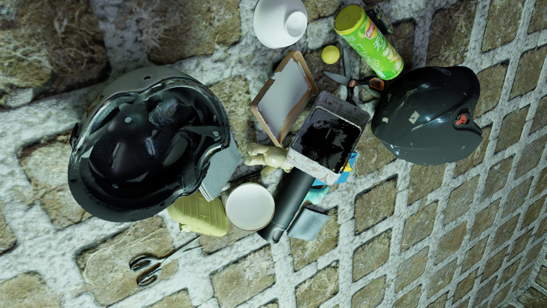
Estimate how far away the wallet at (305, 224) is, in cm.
113.1
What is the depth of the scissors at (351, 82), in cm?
97.9
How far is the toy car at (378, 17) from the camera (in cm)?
90.4
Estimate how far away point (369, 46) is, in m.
0.871
